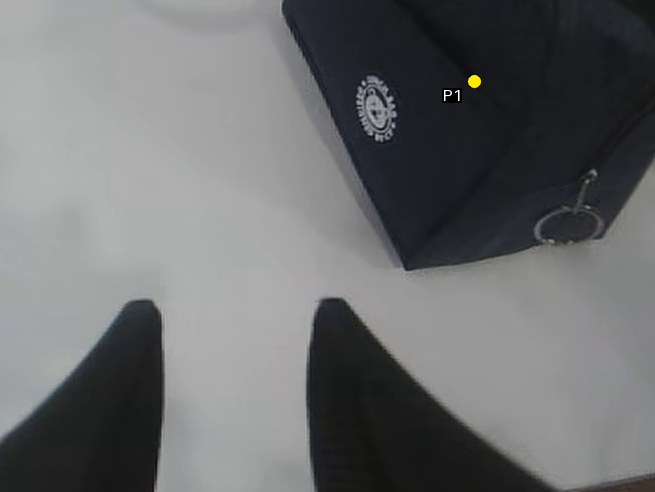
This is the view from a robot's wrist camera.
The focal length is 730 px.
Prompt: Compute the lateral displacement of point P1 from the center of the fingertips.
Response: The left-right offset of point P1 with respect to the end effector is 10.7 cm to the right.

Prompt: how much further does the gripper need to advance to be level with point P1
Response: To be level with point P1, the gripper must still advance 21.2 cm.

